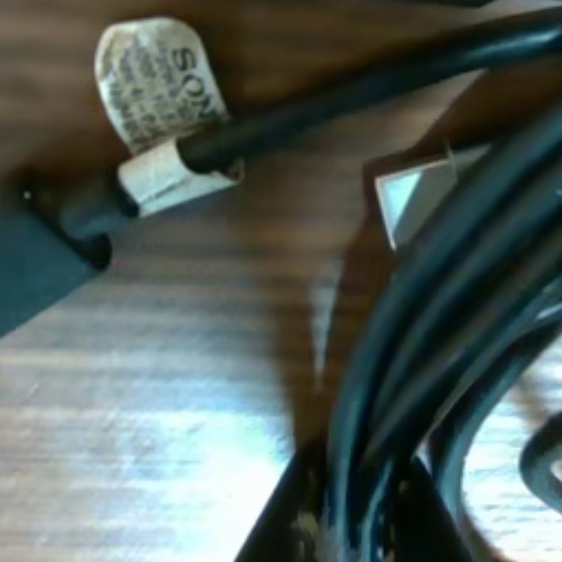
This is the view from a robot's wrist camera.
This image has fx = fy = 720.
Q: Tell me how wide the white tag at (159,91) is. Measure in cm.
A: 1.0 cm
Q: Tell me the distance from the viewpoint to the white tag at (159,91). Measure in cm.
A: 6.3 cm
